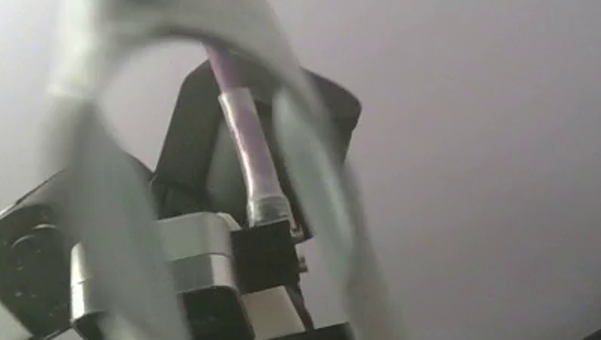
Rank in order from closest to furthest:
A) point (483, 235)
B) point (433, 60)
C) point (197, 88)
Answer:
point (197, 88) → point (433, 60) → point (483, 235)

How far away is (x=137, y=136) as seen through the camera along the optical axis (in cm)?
62.5

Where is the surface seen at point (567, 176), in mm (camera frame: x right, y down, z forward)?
(263, 7, 634)

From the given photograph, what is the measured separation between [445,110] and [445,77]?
0.031 meters

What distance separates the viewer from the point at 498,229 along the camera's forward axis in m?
0.651

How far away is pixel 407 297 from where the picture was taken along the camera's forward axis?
0.674m

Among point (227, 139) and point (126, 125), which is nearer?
point (227, 139)

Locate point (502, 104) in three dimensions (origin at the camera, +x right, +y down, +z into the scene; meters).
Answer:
(0.191, -0.061, 0.617)

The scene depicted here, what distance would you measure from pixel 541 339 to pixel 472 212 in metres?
0.170

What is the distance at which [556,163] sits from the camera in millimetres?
631

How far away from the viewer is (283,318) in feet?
0.700

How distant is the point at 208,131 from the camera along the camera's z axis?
0.258 meters

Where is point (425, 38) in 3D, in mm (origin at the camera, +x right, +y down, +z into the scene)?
(115, -118, 602)

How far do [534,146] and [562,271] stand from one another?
0.461 ft

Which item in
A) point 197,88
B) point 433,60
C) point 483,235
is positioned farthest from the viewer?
point 483,235

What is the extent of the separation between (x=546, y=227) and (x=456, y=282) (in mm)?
106

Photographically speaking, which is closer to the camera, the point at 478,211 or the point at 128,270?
the point at 128,270

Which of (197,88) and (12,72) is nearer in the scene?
(197,88)

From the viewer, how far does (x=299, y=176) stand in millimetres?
251

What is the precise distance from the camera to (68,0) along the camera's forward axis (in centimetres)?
59.8

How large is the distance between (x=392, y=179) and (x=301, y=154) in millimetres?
404

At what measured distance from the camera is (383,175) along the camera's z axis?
2.095ft

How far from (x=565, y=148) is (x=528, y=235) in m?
0.095
